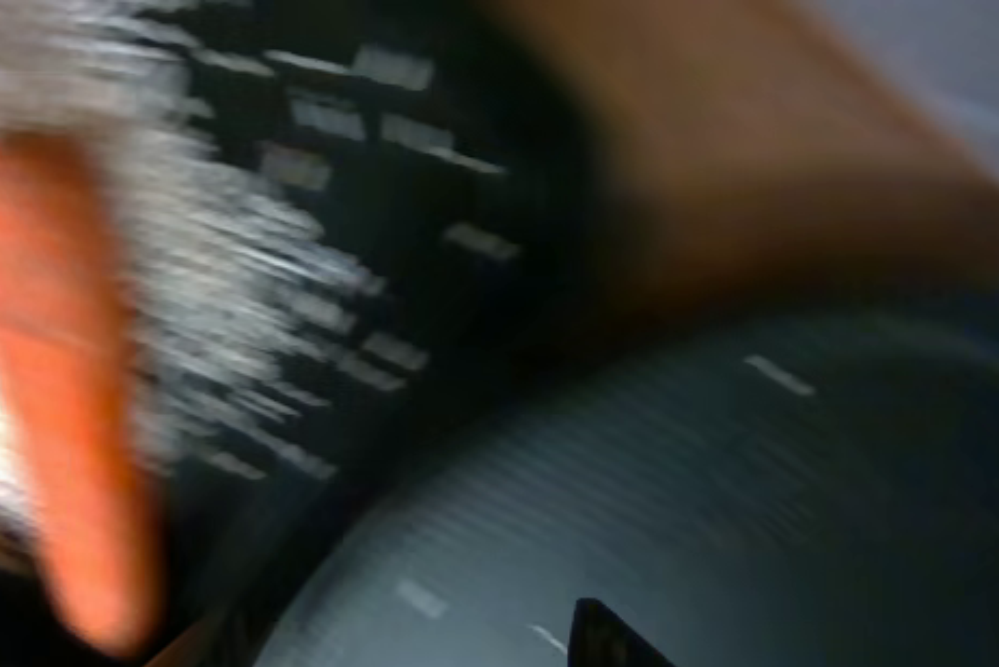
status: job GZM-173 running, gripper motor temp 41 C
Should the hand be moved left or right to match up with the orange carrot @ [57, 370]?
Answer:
I'm going with left.
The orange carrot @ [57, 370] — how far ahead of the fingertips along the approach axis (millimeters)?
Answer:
About 50 millimeters, forward only.
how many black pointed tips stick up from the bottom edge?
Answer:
There's one black tip at the bottom edge.
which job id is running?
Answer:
GZM-173
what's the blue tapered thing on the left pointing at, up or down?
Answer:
it's orange, narrow end down
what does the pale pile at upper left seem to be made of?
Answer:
It looks like lots of small loose whitish grains, maybe rice.
